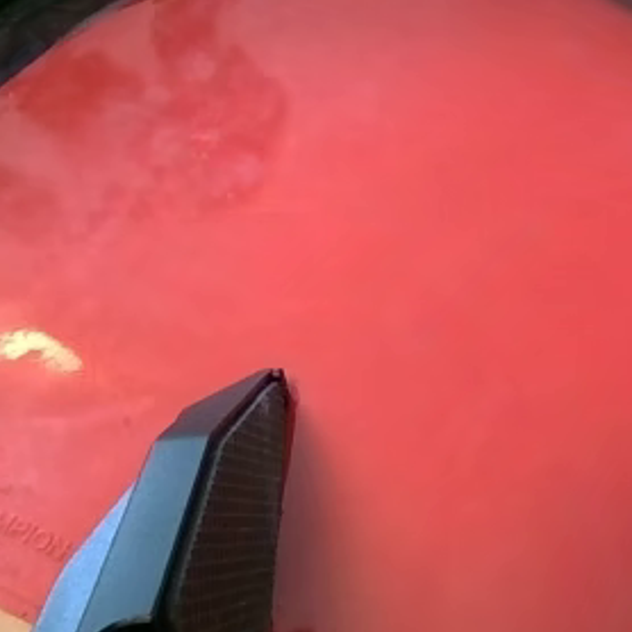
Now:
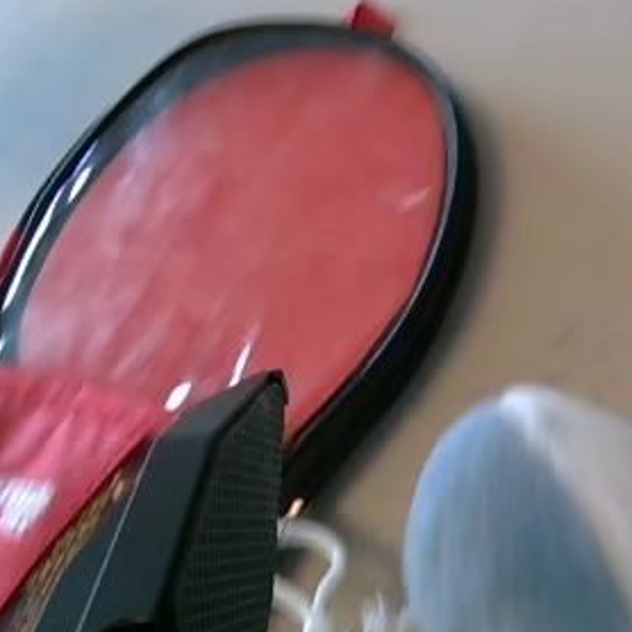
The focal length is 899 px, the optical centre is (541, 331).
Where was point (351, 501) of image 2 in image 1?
out of view
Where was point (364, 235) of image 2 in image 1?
[599, 245]
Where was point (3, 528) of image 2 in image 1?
out of view
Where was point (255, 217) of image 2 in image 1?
[337, 135]
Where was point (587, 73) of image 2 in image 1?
out of view
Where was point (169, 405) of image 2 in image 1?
hidden
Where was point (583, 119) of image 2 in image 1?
out of view
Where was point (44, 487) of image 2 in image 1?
out of view
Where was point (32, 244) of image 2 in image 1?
out of view
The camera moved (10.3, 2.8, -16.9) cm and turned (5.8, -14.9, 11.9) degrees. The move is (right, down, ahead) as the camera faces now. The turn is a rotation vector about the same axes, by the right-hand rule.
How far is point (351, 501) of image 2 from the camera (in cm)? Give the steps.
Same point in image 1: out of view, so can't triangulate
Depth ≈ 28.2 cm
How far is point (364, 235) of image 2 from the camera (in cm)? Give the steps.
Same point in image 1: (599, 245)
Lens distortion: small
Without the rotation = (599, 245) rotated by (-5.8, 14.9, -11.9) degrees = (830, 298)
Shift in x = 830 − 364 = 466 px
Pixels from centre = 830 − 541 = 289 px
Depth = (focal length × move right − pixels from centre × move ahead) ÷ shift = (899 × 10.3 − 289 × (-16.9)) ÷ 466 = (9259.7 − (-4884.1)) ÷ 466 = 14143.8 ÷ 466 = 30.4 cm
